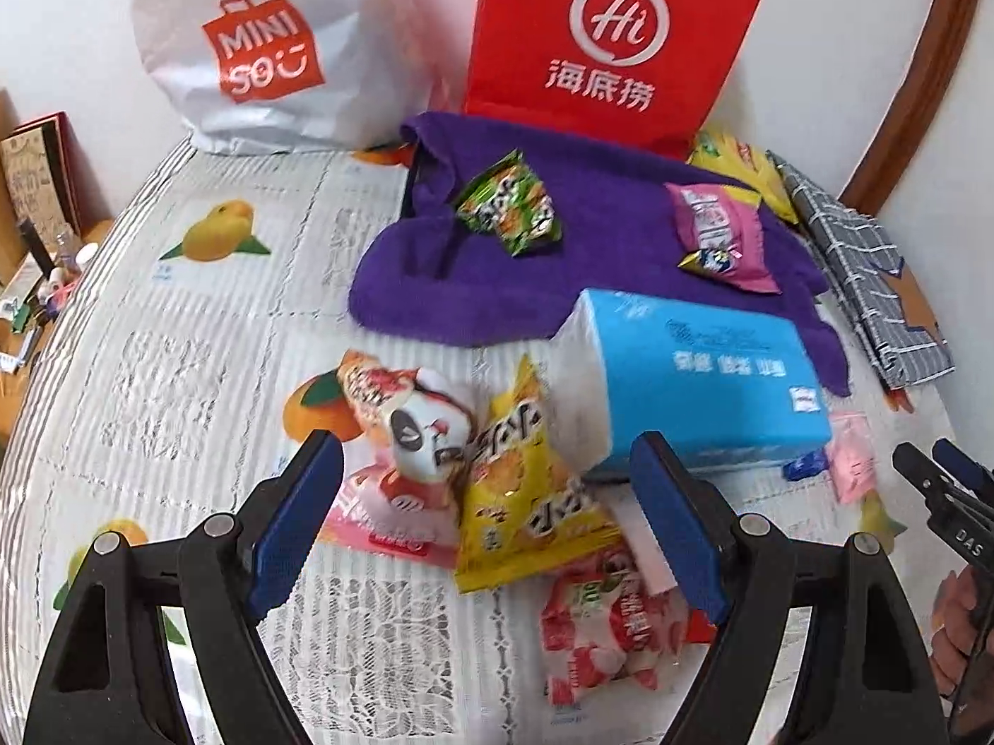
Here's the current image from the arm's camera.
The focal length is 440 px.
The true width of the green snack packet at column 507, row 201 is five centimetres.
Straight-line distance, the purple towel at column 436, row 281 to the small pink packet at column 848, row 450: thirty-one centimetres.
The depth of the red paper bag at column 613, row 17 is twenty-eight centimetres.
